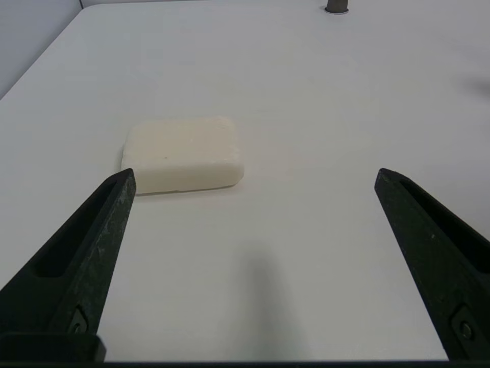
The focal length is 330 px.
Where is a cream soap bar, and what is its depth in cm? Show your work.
Pixel: (182, 153)
Opposite edges: (120, 159), (239, 151)
Span in the image = sqrt((239 - 120)**2 + (159 - 151)**2) = 119 px
Actual span ~ 8.4 cm
Distance = focal length * actual span / span in the image = 330 * 8.4 / 119 = 23.3 cm
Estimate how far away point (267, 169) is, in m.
0.255
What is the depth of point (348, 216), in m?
0.219
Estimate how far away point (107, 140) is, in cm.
28.9
